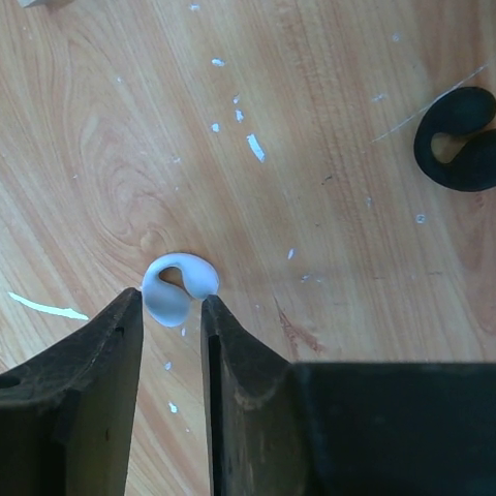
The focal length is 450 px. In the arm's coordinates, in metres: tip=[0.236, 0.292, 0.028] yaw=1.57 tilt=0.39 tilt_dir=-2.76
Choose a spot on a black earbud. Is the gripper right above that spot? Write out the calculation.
Black earbud: pixel (489, 160)
Going straight down, the gripper lands at: (176, 279)
Gap right in the image ≈ 0.083 m
Gap up in the image ≈ 0.053 m
Image right, in the arm's axes = (cos(yaw), sin(yaw)) = (cos(1.57), sin(1.57)) = (0.001, 1.000)
Image up, in the arm's axes = (-sin(yaw), cos(yaw)) = (-1.000, 0.001)
Move = gap right × image right + gap up × image up = 0.083 × (0.001, 1.000) + 0.053 × (-1.000, 0.001) = (-0.053, 0.083) m
Goal = tip + move = (0.236, 0.292) + (-0.053, 0.083) = (0.183, 0.375) m
Length of the move = √((-0.053)² + 0.083²) = 0.098 m
Lined up (within 0.02 m)? 0.098 ≥ 0.02, so no
